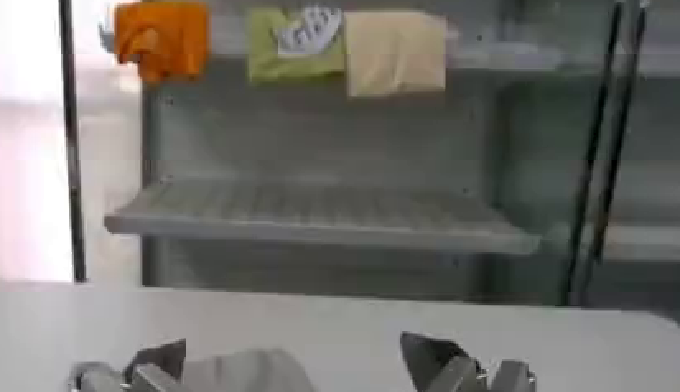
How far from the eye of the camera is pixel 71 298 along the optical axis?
0.507 metres

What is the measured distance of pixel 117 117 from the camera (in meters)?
1.404

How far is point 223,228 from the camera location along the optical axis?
1.088 m

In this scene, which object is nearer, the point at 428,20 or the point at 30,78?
the point at 428,20

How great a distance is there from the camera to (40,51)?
5.182ft

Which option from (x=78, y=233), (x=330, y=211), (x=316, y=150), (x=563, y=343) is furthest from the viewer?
(x=316, y=150)

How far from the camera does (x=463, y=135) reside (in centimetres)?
147.5

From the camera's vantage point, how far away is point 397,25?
1.053 meters

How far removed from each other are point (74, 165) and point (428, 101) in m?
0.894

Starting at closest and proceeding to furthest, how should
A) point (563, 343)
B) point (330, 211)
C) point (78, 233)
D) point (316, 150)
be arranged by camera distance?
point (563, 343) < point (78, 233) < point (330, 211) < point (316, 150)

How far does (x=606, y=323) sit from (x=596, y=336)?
4.2 centimetres

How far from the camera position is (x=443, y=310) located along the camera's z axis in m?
0.561

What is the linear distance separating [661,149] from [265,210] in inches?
42.37

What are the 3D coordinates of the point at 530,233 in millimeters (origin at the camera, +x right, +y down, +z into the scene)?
(409, 82, 1206)

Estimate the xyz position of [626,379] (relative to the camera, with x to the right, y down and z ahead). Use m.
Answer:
(0.233, 0.151, 0.453)

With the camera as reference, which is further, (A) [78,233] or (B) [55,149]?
(B) [55,149]

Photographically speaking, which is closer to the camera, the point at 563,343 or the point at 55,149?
the point at 563,343

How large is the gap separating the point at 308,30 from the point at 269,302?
2.132 ft

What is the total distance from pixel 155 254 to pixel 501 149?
961 millimetres

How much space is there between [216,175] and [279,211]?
32.7 centimetres

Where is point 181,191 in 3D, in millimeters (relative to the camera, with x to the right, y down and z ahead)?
(-393, -10, 1304)

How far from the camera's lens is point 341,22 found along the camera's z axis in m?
1.043

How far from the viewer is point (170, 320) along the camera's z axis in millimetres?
481
